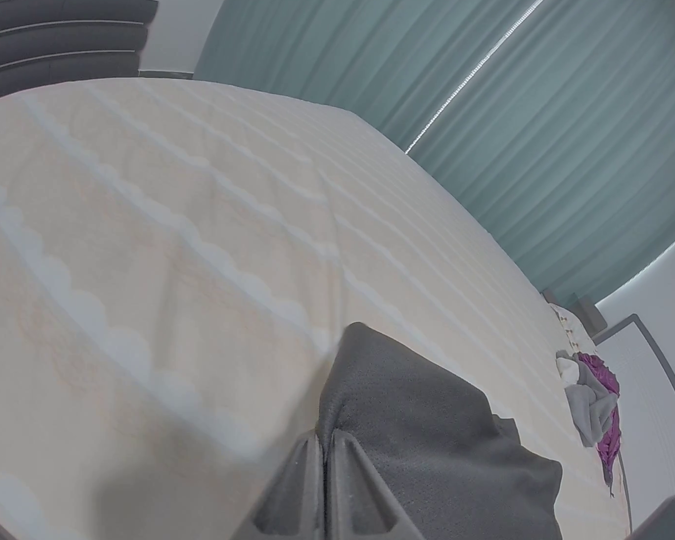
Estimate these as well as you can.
Depth-wise, which is further back, the surface at (204,130) or the surface at (489,245)?
Answer: surface at (489,245)
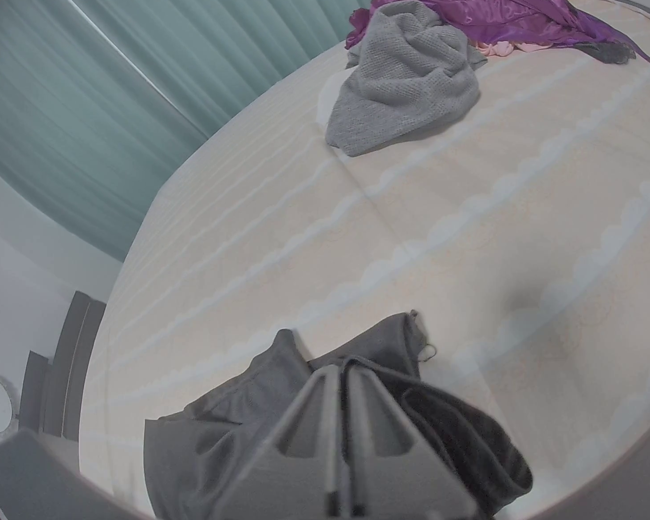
Depth-wise, which is further back, the surface at (455,277) or the surface at (273,155)?
Answer: surface at (273,155)
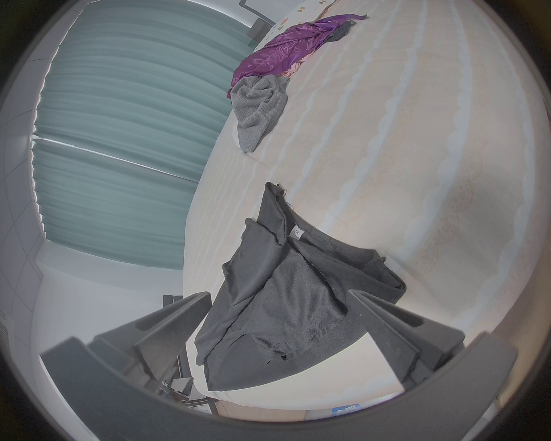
Depth-wise, which is further back, the surface at (296,279) or the surface at (391,167)?
Answer: surface at (296,279)
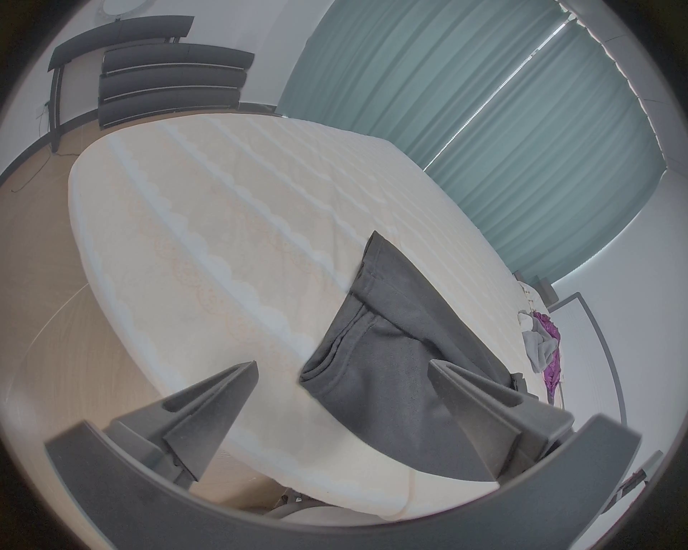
Depth-wise, which is further back, the surface at (279,221) or the surface at (186,333)?
Answer: surface at (279,221)
